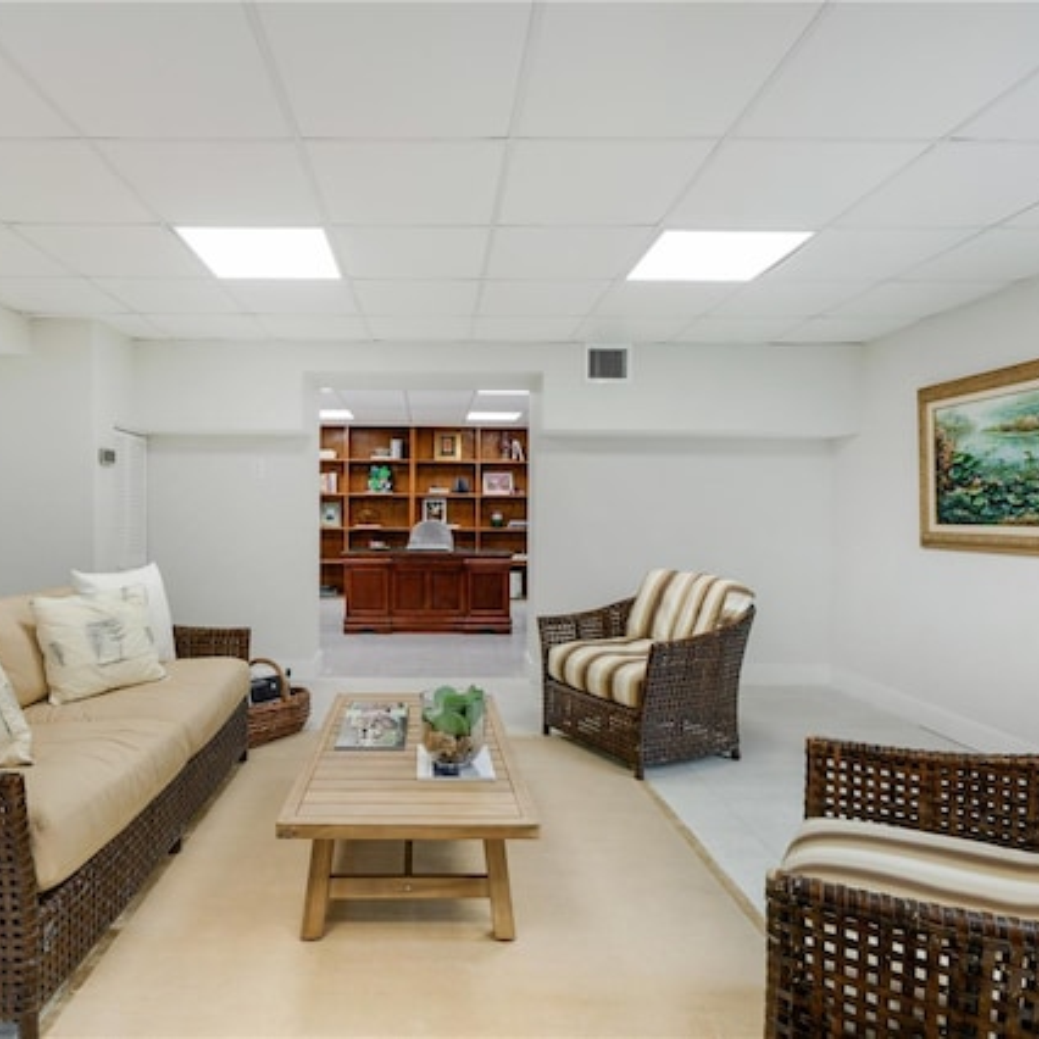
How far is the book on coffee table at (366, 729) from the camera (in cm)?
293.6
